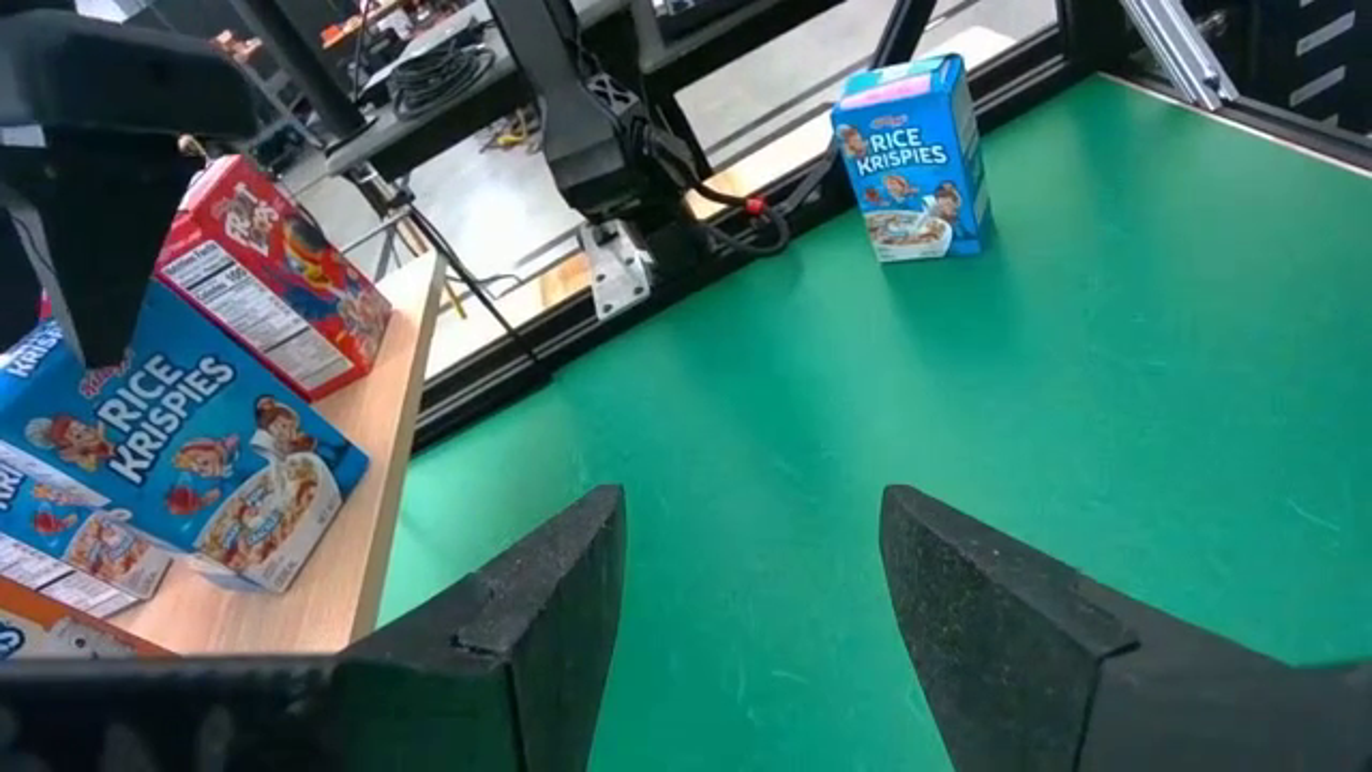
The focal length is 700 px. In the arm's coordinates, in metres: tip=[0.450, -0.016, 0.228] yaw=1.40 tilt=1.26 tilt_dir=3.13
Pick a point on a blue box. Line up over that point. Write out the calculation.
Blue box: pixel (168, 438)
Going straight down, the gripper lands: below the picture
Gap right in the picture ~ -0.232 m
Gap up in the picture ~ 0.118 m
Picture right, in the arm's axes = (cos(yaw), sin(yaw)) = (cos(1.40), sin(1.40)) = (0.170, 0.985)
Picture up, in the arm's axes = (-sin(yaw), cos(yaw)) = (-0.985, 0.170)
Move = gap right * picture right + gap up * picture up = -0.232 * (0.170, 0.985) + 0.118 * (-0.985, 0.170) = (-0.156, -0.208) m
New position = tip + move = (0.450, -0.016) + (-0.156, -0.208) = (0.294, -0.224) m
Length of the move = sqrt((-0.156)**2 + (-0.208)**2) = 0.260 m
Lined up to begin with (within 0.02 m)? 0.260 >= 0.02, so no
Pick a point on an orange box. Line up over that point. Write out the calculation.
Orange box: pixel (46, 629)
Going straight down, the gripper lands: below the picture
Gap right in the picture ~ -0.281 m
Gap up in the picture ~ 0.063 m
Picture right, in the arm's axes = (cos(yaw), sin(yaw)) = (cos(1.40), sin(1.40)) = (0.170, 0.985)
Picture up, in the arm's axes = (-sin(yaw), cos(yaw)) = (-0.985, 0.170)
Move = gap right * picture right + gap up * picture up = -0.281 * (0.170, 0.985) + 0.063 * (-0.985, 0.170) = (-0.110, -0.266) m
New position = tip + move = (0.450, -0.016) + (-0.110, -0.266) = (0.340, -0.282) m
Length of the move = sqrt((-0.110)**2 + (-0.266)**2) = 0.288 m
Lined up to begin with (within 0.02 m)? 0.288 >= 0.02, so no
